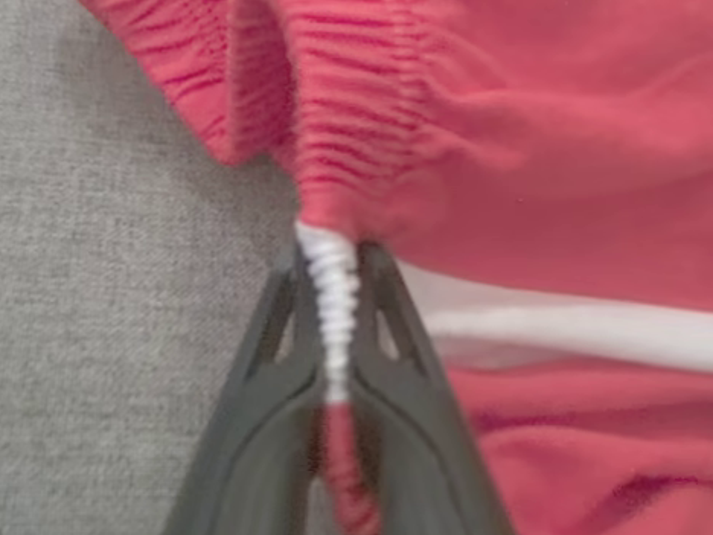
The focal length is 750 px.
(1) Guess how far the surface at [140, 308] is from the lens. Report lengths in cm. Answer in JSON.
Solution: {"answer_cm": 12.5}
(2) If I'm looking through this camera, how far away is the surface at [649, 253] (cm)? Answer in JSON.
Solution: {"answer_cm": 13.3}
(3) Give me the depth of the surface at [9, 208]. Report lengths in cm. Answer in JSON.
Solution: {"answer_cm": 12.8}
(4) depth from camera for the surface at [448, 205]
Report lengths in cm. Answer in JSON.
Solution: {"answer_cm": 11.5}
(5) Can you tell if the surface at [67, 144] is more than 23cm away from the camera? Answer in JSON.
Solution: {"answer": false}
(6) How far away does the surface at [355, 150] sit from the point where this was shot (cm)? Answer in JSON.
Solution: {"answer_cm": 10.2}
